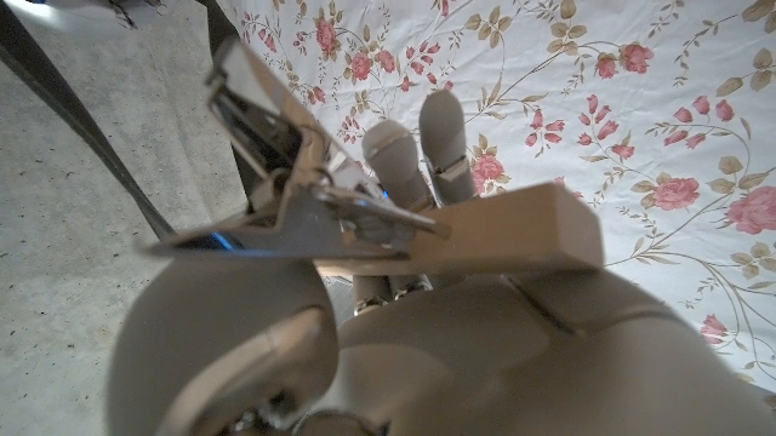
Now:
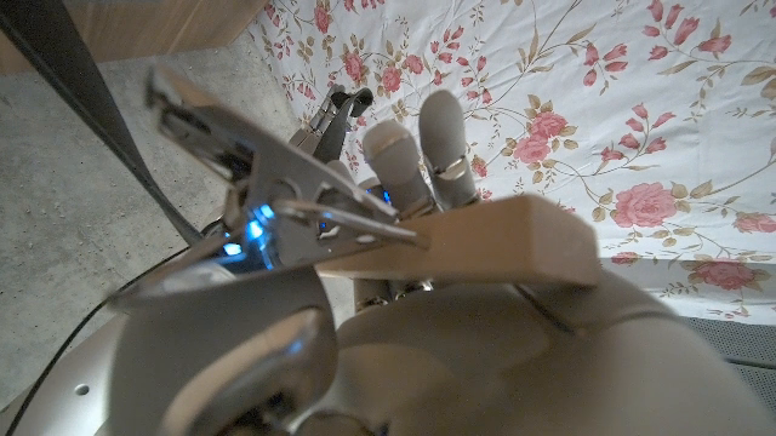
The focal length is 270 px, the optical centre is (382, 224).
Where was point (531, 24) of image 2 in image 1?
[498, 70]
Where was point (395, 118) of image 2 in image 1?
[356, 107]
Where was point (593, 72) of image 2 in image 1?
[535, 135]
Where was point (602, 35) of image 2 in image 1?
[549, 106]
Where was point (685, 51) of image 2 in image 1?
[602, 147]
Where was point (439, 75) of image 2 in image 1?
[407, 82]
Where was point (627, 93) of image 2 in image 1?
[554, 164]
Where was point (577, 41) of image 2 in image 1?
[530, 103]
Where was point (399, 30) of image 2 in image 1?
[380, 20]
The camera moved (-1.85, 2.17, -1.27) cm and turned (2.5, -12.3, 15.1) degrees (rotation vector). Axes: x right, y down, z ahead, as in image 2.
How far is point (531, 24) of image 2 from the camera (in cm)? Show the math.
Same point in image 1: (498, 70)
Lens distortion: small, but non-square pixels can throw off triangulation
Depth ≈ 44.2 cm
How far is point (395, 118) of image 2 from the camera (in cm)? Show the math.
Same point in image 1: (356, 107)
Lens distortion: small, but non-square pixels can throw off triangulation
Depth ≈ 66.6 cm
